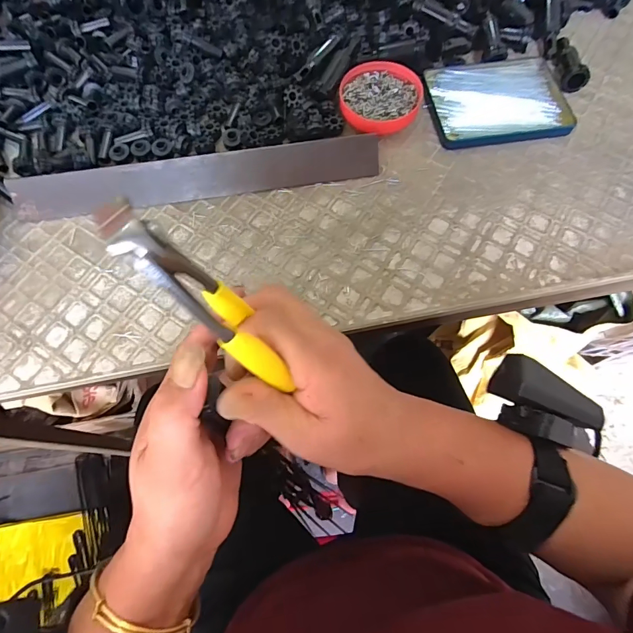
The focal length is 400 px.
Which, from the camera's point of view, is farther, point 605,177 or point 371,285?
point 605,177

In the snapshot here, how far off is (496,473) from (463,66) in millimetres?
400

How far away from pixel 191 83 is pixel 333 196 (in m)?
0.184

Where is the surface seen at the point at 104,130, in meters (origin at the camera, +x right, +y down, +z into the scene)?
(-0.201, -0.177, 0.377)

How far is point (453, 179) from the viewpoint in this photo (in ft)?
1.201

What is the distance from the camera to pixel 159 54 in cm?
39.5

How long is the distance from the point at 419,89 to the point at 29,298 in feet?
1.299

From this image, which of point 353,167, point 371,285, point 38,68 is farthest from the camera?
point 38,68

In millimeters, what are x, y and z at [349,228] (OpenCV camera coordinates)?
(29, -76, 345)

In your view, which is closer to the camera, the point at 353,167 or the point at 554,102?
the point at 353,167

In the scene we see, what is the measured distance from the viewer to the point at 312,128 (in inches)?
14.49

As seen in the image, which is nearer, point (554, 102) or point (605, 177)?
point (605, 177)

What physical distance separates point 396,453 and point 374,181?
0.246 meters

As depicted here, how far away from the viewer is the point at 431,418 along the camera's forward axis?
23.9cm

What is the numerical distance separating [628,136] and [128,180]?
18.59 inches

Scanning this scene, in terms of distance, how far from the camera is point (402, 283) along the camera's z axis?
0.325 meters

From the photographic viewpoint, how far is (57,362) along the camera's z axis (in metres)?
0.303

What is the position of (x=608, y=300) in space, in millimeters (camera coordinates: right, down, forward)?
(422, -23, 575)

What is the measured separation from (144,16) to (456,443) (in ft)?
1.610

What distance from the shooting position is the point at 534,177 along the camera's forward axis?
0.368 meters

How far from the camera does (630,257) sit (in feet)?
1.097

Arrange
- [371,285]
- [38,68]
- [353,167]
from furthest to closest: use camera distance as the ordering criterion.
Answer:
1. [38,68]
2. [353,167]
3. [371,285]

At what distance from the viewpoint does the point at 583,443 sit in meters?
1.041
